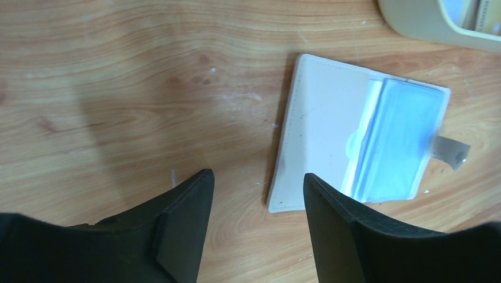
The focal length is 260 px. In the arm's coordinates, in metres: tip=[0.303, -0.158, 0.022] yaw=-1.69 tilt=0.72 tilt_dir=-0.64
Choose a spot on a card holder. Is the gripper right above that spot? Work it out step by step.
Card holder: pixel (331, 130)
Where the gripper would land: (245, 167)
Error right in the picture ~ 0.059 m
Error up in the picture ~ 0.022 m
Picture right, in the arm's axes = (cos(yaw), sin(yaw)) = (cos(-1.69), sin(-1.69)) = (-0.119, -0.993)
Picture up, in the arm's axes = (-sin(yaw), cos(yaw)) = (0.993, -0.119)
Move = error right * picture right + error up * picture up = 0.059 * (-0.119, -0.993) + 0.022 * (0.993, -0.119) = (0.015, -0.061) m
New position = tip + move = (0.303, -0.158) + (0.015, -0.061) = (0.318, -0.219) m
Distance to move = sqrt(0.015**2 + (-0.061)**2) = 0.063 m
Lined up (within 0.02 m)? 0.063 >= 0.02, so no
